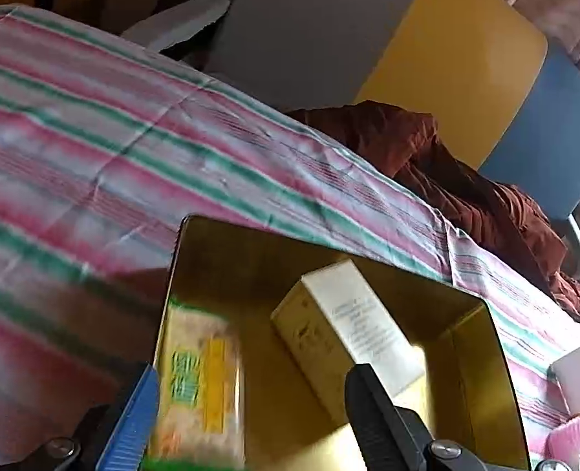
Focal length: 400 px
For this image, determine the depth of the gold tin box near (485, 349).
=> 31.3 cm.
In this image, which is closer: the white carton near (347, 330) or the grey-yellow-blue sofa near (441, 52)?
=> The white carton.
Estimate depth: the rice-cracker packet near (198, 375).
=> 21.0 cm.
